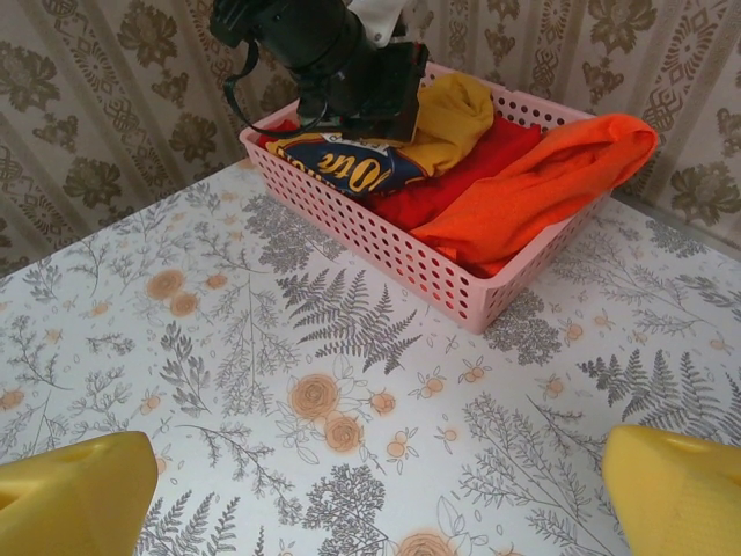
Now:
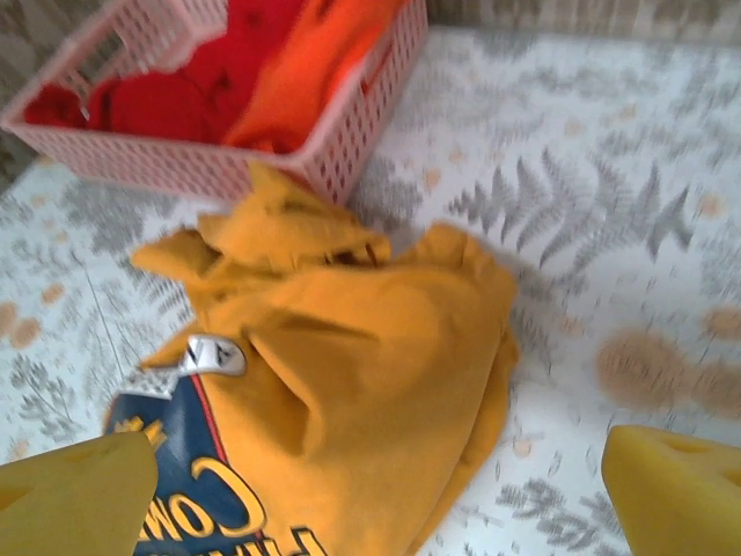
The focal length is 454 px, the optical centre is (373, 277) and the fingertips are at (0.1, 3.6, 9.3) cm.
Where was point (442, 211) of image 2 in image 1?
[576, 365]
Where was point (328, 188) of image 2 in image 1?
[489, 307]
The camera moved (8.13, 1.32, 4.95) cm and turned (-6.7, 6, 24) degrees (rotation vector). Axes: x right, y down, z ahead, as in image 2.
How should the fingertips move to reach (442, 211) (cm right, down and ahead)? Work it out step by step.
Match in image 1: (576, 365)
Lens distortion: small
Without the rotation = (576, 365) rotated by (6.7, -6, -24) degrees = (528, 234)
Parallax in x = 528 - 442 = 86 px
Pixels from centre = 528 - 373 = 155 px
Depth = (focal length * move right - pixels from centre * move ahead) / parallax = (454 * 8.13 - 155 * 4.95) / 86 = (3691.02 - 767.25) / 86 = 2923.77 / 86 = 34.0 cm
Right of the camera = (x - centre x) * depth / focal length = (442 - 373) * 34.0 / 454 = 5.2 cm
Down from the camera = (y - centre y) * depth / focal length = (211 - 277) * 34.0 / 454 = -4.9 cm
Offset = (right, down, depth) - fingertips = (5.2, -4.9, 34.0) - (0.1, 3.6, 9.3) = (5.1, -8.5, 24.7) cm
Between the fingers? no
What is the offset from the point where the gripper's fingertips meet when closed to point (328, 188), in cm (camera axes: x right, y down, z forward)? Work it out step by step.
Match in image 1: (489, 307)
Lens distortion: small
Without the rotation = (489, 307) rotated by (6.7, -6, -24) degrees = (432, 216)
Parallax in x = 432 - 328 = 104 px
Pixels from centre = 432 - 373 = 59 px
Depth = (focal length * move right - pixels from centre * move ahead) / parallax = (454 * 8.13 - 59 * 4.95) / 104 = (3691.02 - 292.05) / 104 = 3398.97 / 104 = 32.7 cm
Right of the camera = (x - centre x) * depth / focal length = (328 - 373) * 32.7 / 454 = -3.2 cm
Down from the camera = (y - centre y) * depth / focal length = (188 - 277) * 32.7 / 454 = -6.4 cm
Offset = (right, down, depth) - fingertips = (-3.2, -6.4, 32.7) - (0.1, 3.6, 9.3) = (-3.3, -10.0, 23.4) cm
Between the fingers? no
